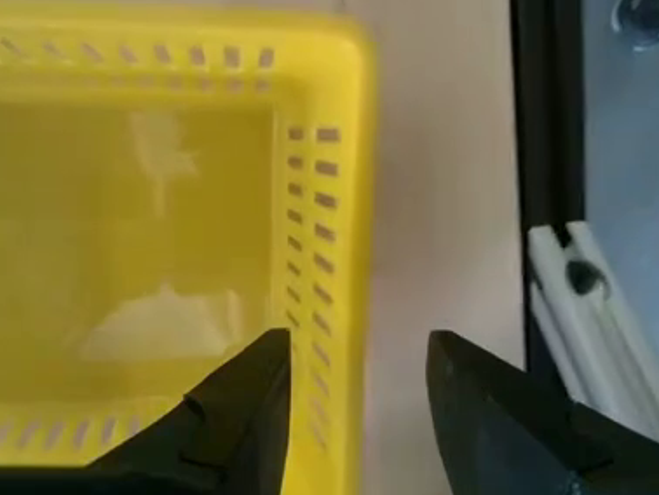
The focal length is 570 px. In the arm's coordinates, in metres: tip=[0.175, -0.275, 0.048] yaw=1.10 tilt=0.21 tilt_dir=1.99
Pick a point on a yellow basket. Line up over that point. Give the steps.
Yellow basket: pixel (63, 175)
Going straight down, the gripper lands at: (358, 339)
Offset right in the image ≈ -0.074 m
Offset up in the image ≈ 0.034 m
Image right, in the arm's axes = (cos(yaw), sin(yaw)) = (cos(1.10), sin(1.10)) = (0.454, 0.891)
Image up, in the arm's axes = (-sin(yaw), cos(yaw)) = (-0.891, 0.454)
Move = offset right × image right + offset up × image up = -0.074 × (0.454, 0.891) + 0.034 × (-0.891, 0.454) = (-0.064, -0.050) m
Target = tip + move = (0.175, -0.275) + (-0.064, -0.050) = (0.111, -0.325) m
Length of the move = √((-0.064)² + (-0.050)²) = 0.081 m
Lined up before the move (within 0.02 m)? 0.081 ≥ 0.02, so no
